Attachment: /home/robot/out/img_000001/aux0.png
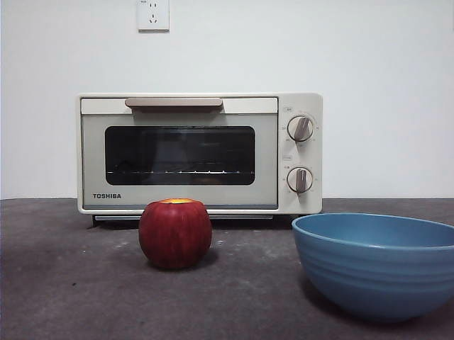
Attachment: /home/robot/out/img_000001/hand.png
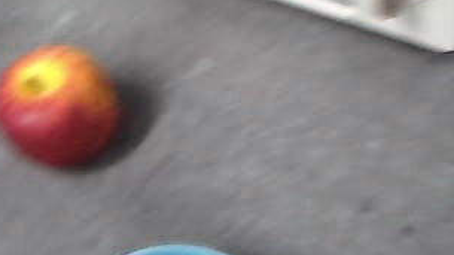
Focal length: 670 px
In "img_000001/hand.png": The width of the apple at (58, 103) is 0.070 metres.
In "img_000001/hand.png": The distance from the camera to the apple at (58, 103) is 0.390 metres.
